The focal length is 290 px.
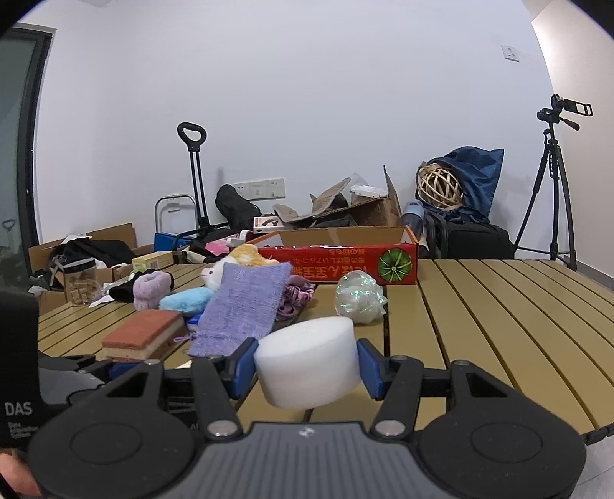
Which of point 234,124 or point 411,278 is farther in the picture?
point 234,124

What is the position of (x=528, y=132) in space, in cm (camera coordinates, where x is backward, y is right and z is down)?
(-90.0, 102.7, -67.3)

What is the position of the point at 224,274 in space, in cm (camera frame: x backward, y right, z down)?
(-35.3, -10.7, -0.3)

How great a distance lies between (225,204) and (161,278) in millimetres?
834

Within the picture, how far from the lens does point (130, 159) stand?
138.2 centimetres

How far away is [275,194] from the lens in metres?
1.275

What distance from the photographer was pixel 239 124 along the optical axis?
1215 millimetres

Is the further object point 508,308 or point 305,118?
point 305,118

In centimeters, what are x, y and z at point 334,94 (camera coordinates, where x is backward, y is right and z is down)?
(-108.6, 11.4, -81.5)

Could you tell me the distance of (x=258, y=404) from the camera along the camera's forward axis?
0.216 metres

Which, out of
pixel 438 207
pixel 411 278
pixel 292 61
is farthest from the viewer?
pixel 292 61

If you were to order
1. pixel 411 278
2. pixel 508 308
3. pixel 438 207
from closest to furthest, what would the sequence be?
pixel 508 308 → pixel 411 278 → pixel 438 207

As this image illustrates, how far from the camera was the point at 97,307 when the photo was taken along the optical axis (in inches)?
18.64

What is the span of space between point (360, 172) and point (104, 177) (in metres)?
1.612

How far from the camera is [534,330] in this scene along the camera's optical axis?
26.4cm

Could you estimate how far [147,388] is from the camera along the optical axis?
7.0 centimetres

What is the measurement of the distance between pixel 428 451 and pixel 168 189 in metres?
1.636

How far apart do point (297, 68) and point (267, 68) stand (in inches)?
5.99

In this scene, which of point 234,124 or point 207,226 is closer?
point 207,226

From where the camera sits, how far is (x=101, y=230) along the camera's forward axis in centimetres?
149.2

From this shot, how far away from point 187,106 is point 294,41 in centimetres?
66.0

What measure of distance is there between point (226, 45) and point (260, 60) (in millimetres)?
261

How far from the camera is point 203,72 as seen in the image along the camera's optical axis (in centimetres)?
116.4
